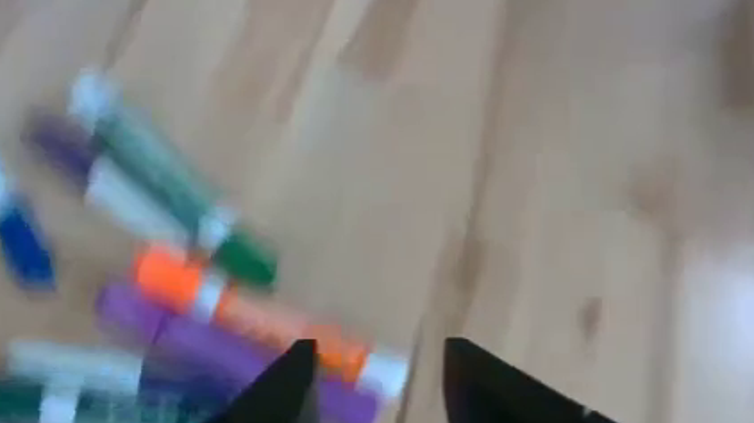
tcp to the light-blue-capped marker seen at 6,209 along the approach axis, how far
A rough figure will do.
130 mm
The orange marker seen at 175,282 vs the purple cap seen at 58,138, closer to tool tip?
the orange marker
Could you tell me how far to the left or right the light-blue-capped marker seen at 6,209 is from the fingers? A rough figure will do.
144 mm to the left
